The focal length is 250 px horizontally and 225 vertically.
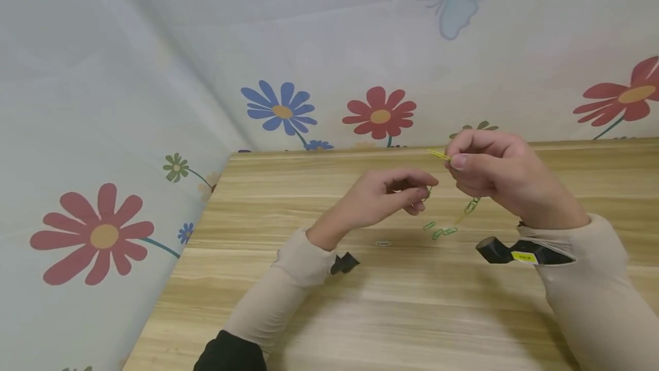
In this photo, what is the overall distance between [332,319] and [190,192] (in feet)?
1.442

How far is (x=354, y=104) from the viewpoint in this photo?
0.505 m

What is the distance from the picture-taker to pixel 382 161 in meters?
0.593

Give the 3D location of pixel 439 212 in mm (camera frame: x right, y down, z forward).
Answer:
(201, 55, 490)

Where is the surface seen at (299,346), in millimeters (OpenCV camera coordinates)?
(-54, 264, 378)

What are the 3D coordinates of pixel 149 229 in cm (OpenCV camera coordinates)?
(-35.1, 8.8, 47.5)

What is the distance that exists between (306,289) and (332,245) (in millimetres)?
80

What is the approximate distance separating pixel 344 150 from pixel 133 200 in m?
0.444

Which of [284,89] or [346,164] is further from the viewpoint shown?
[346,164]

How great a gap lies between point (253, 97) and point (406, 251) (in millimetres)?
449

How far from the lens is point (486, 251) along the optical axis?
0.295m

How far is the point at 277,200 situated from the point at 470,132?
1.374 feet

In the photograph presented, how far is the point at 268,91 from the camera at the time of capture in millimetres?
495

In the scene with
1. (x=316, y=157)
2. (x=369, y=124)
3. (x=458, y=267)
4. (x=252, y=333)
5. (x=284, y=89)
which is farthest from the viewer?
(x=316, y=157)

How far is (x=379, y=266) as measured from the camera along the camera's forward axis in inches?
17.57

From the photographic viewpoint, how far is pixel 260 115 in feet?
1.844

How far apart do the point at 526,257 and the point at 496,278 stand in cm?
17.6

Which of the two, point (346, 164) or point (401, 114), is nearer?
point (401, 114)

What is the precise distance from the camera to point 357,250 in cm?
46.5

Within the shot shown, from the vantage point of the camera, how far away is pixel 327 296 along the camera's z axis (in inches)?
16.37

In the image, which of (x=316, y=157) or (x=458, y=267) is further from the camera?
(x=316, y=157)

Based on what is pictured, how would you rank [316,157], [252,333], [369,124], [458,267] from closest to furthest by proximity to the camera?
[252,333], [458,267], [369,124], [316,157]

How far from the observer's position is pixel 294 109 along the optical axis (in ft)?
1.740
